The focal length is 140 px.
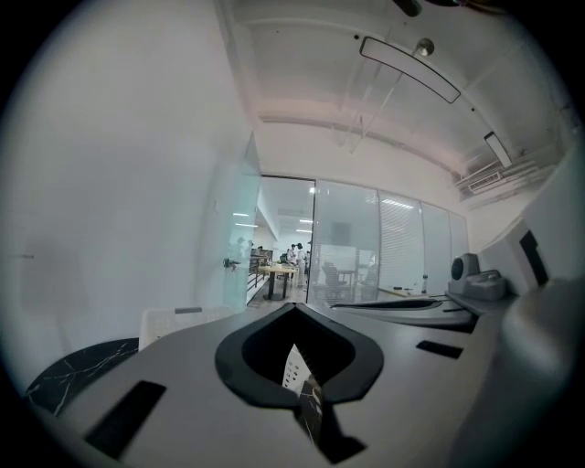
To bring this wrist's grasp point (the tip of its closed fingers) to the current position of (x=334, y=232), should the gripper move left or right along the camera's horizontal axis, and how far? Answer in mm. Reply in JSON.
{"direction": "right", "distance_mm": 603}

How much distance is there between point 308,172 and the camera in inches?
81.23

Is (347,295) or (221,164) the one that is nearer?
(221,164)

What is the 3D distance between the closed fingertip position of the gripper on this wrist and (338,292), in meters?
2.056

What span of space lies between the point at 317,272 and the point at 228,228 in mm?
1299

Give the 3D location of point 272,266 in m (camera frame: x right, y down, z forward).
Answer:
(-0.407, 0.628, 2.790)

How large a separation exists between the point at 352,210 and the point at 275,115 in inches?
80.91

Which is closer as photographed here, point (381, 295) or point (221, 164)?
point (221, 164)

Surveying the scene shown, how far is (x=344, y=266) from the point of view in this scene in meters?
1.939

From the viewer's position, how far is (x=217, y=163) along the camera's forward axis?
92.6 cm

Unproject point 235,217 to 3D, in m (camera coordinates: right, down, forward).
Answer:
(-0.540, -0.180, 1.243)

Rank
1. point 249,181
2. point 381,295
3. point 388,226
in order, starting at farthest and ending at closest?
point 388,226, point 381,295, point 249,181

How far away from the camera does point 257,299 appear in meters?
3.007

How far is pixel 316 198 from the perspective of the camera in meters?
2.027

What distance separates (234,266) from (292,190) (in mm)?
1769

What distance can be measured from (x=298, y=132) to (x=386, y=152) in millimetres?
1767

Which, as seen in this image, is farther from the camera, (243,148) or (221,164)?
(243,148)

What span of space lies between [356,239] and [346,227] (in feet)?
0.792

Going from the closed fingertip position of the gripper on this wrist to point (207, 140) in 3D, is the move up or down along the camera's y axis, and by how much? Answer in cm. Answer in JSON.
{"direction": "up", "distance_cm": 70.6}

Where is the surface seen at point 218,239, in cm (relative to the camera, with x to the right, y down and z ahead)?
(-64.1, 3.4, 112.0)

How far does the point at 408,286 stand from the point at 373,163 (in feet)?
7.496

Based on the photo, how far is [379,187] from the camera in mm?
2107

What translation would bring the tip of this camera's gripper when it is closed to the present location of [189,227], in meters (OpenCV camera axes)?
(-0.641, -0.108, 0.626)

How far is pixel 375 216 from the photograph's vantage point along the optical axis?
2.051m

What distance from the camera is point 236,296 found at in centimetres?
133.1

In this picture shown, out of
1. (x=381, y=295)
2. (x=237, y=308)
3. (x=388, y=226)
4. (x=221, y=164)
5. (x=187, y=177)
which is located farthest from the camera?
(x=388, y=226)

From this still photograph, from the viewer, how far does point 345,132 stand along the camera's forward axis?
2191mm
